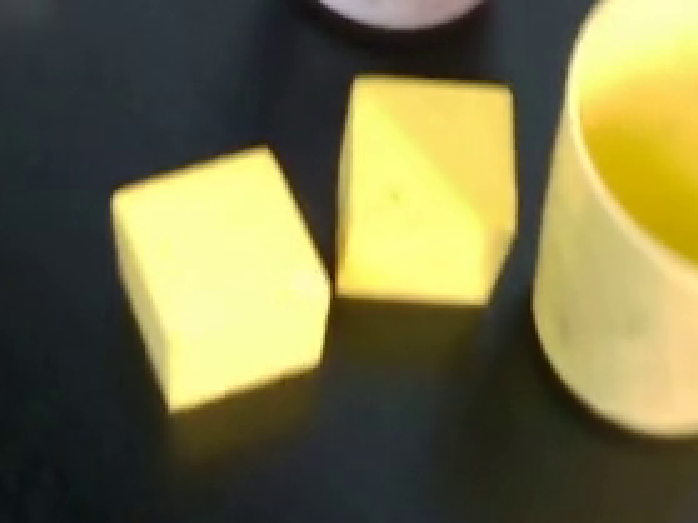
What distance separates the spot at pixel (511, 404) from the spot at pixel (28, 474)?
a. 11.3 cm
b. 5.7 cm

a.

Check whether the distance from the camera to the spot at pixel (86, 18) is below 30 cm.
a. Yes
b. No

b.

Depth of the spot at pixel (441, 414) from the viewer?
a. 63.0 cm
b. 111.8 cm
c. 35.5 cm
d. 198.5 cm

c.

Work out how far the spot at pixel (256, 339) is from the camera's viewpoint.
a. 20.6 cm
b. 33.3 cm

b.

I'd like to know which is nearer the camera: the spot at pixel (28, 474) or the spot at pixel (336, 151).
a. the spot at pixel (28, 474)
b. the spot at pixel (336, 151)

a.

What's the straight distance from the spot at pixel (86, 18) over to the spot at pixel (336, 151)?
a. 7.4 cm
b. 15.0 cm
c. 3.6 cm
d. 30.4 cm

a.

